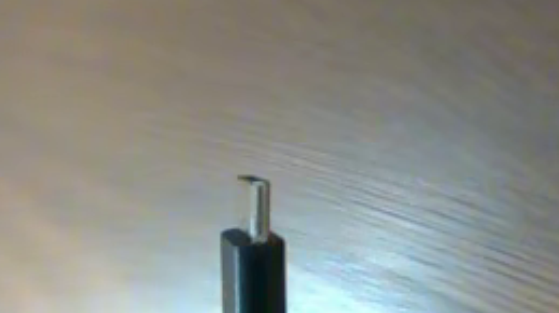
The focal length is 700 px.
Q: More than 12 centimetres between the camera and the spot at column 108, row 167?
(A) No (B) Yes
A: B
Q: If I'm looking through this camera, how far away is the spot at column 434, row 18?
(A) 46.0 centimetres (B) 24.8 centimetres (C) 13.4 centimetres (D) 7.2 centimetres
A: C
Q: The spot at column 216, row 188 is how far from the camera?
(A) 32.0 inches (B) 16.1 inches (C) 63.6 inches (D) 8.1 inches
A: D
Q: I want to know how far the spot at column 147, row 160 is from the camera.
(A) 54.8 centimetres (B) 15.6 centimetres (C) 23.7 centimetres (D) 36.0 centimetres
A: C
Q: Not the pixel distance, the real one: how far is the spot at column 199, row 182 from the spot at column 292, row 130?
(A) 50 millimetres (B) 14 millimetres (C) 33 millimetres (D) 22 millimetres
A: A
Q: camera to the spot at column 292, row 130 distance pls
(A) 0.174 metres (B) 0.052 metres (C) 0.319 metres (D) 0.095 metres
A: A
